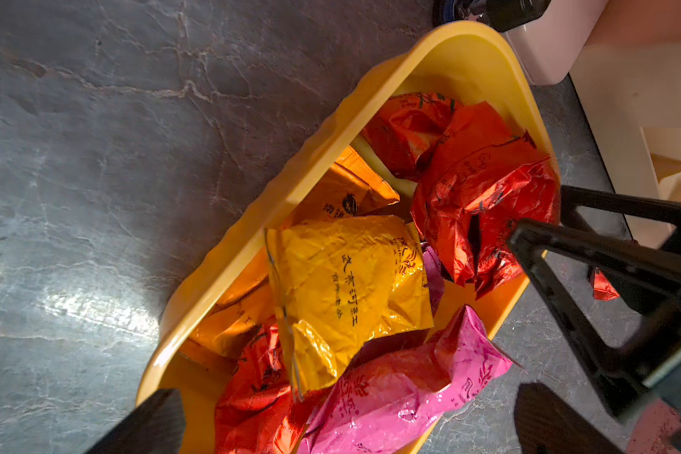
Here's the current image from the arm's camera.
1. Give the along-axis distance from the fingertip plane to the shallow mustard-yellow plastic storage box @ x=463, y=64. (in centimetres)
14.3 cm
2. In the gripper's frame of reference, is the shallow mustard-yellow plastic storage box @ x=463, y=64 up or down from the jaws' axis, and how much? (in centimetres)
6.5 cm up
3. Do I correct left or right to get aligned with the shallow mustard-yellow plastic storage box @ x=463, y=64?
right
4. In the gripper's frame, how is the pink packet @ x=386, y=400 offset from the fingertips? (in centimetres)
1.8 cm to the right, 6.9 cm down, 4.9 cm forward
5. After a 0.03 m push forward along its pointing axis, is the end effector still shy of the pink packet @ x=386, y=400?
yes
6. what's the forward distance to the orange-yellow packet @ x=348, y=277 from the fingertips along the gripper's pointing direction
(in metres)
0.051 m
